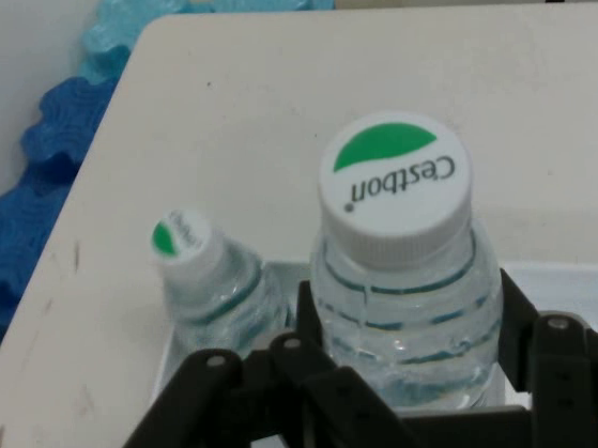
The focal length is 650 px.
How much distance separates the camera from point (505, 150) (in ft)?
1.695

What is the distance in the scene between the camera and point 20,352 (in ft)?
1.661

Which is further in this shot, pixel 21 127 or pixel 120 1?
pixel 120 1

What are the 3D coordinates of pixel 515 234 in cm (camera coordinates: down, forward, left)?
(0.8, 47.3, -15.7)

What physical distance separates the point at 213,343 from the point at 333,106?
31.2cm

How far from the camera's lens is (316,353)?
0.455 feet

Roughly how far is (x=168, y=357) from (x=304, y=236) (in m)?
0.163

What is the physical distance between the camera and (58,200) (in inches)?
25.66

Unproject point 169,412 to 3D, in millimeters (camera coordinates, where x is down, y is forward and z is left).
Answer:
(35, 121, 24)

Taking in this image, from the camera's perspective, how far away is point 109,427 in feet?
1.500

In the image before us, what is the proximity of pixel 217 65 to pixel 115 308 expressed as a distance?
0.269m

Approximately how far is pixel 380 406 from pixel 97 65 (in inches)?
29.98

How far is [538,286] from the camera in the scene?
381mm

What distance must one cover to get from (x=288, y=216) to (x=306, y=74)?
0.531 feet

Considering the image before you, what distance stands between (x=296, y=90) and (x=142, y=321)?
255 mm

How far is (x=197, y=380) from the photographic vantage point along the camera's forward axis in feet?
0.431

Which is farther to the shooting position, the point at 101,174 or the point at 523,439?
the point at 101,174

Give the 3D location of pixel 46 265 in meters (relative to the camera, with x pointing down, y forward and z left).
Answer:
(0.035, 0.548, 0.212)

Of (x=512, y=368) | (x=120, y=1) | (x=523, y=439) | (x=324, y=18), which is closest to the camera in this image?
(x=523, y=439)

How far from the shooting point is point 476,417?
0.115 metres

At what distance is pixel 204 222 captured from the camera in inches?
11.50

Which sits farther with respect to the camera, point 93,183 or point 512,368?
point 93,183

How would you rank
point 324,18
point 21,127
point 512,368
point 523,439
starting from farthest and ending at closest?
point 21,127
point 324,18
point 512,368
point 523,439
